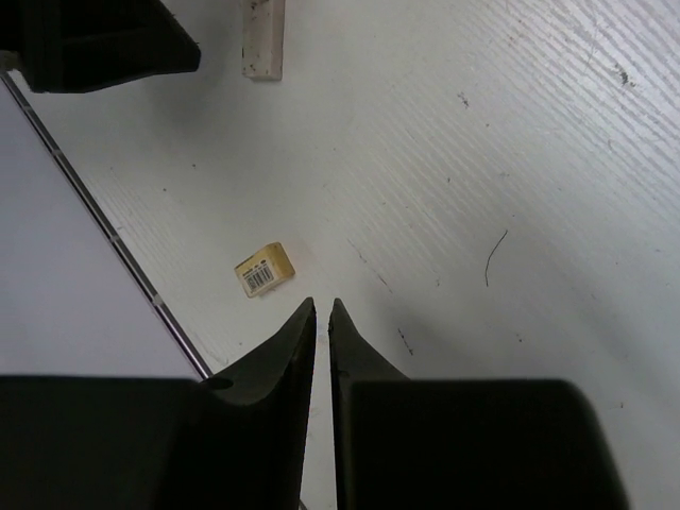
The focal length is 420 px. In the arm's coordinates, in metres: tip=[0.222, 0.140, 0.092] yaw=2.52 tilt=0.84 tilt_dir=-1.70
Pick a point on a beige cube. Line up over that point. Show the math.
Beige cube: at (261, 268)
Where the gripper would land: (400, 269)
Error right in the image ~ -0.083 m
Error up in the image ~ -0.005 m
Image right, in the arm's axes = (cos(yaw), sin(yaw)) = (cos(2.52), sin(2.52)) = (-0.813, 0.582)
Image up, in the arm's axes = (-sin(yaw), cos(yaw)) = (-0.582, -0.813)
Move = error right * image right + error up * image up = -0.083 * (-0.813, 0.582) + (-0.005) * (-0.582, -0.813) = (0.070, -0.044) m
Target = tip + move = (0.222, 0.140) + (0.070, -0.044) = (0.292, 0.096) m
Length of the move = sqrt(0.070**2 + (-0.044)**2) = 0.083 m
Lined up before the move (within 0.02 m)? 0.083 >= 0.02, so no
